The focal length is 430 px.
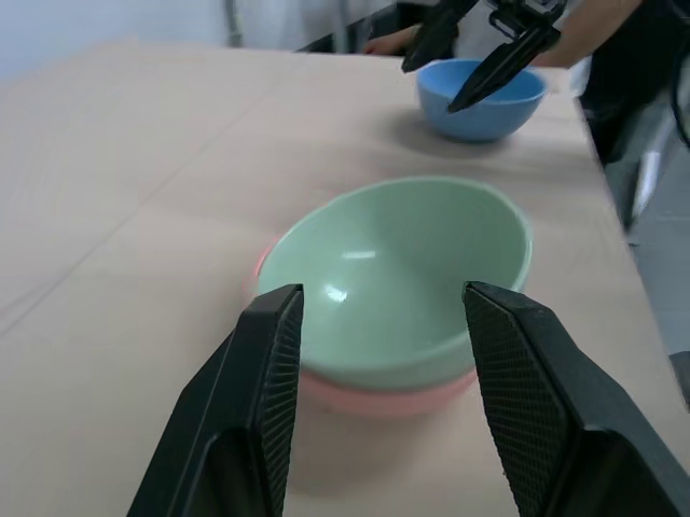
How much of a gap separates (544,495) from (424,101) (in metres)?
0.440

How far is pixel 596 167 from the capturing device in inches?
15.44

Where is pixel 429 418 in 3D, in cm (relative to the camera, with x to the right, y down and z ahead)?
(4.0, 7.5, 19.9)

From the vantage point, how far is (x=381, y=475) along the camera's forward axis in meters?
0.184

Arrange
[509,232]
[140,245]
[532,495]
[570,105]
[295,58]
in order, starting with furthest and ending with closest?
[295,58] → [570,105] → [140,245] → [509,232] → [532,495]

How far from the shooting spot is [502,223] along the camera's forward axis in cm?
22.0

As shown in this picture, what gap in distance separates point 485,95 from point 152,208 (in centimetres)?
29.5

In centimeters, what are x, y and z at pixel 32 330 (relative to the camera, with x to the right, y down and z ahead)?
(-19.9, 4.4, 26.7)

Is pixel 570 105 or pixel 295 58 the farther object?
pixel 295 58

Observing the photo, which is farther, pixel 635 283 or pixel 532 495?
pixel 635 283

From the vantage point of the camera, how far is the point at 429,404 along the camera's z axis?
19.0 cm

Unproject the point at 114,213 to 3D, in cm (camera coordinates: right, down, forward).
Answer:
(-19.8, -4.0, 36.2)

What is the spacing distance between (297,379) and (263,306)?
0.052 feet

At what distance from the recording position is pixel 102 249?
0.326 m

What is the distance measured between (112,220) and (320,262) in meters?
0.211

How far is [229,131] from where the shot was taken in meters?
0.475

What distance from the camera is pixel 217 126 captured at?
1.606 feet

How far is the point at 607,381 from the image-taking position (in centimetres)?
6.2

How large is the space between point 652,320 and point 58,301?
384mm

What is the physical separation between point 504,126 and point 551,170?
2.85 inches

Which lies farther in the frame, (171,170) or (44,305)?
(171,170)

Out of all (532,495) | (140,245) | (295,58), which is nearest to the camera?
(532,495)

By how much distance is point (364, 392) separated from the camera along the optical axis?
0.583 feet
